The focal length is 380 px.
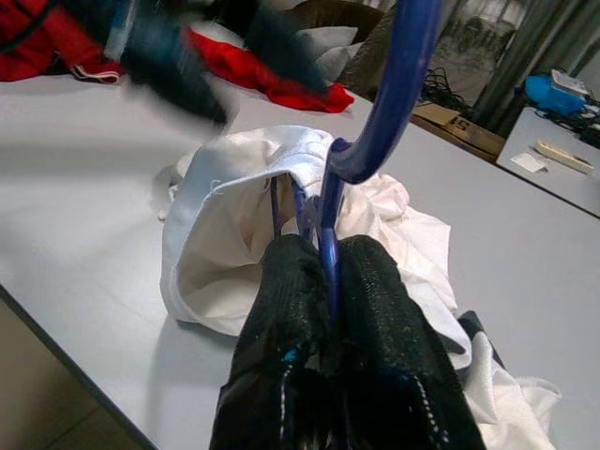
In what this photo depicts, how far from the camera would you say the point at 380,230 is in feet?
1.32

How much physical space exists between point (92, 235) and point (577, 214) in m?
0.77

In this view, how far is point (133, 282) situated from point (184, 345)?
0.07 metres

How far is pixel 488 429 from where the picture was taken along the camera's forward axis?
25.8cm

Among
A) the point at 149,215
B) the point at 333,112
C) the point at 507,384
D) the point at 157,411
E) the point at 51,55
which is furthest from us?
the point at 333,112

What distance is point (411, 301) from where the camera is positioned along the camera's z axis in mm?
69

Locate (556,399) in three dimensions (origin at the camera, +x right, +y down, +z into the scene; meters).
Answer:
(0.207, 0.144, 0.303)

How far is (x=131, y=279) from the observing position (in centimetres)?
28.4

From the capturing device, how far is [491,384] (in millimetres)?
257

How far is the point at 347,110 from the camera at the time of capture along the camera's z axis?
2.478 ft

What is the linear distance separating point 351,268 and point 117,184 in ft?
1.15

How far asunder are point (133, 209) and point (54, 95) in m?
0.25

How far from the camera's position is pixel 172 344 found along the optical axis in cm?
25.2

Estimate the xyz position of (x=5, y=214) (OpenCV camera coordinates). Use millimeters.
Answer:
(-235, -6, 299)

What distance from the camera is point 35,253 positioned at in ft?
0.91

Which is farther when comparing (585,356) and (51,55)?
(51,55)

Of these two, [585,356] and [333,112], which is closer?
[585,356]

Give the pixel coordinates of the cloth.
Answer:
(234, 215)
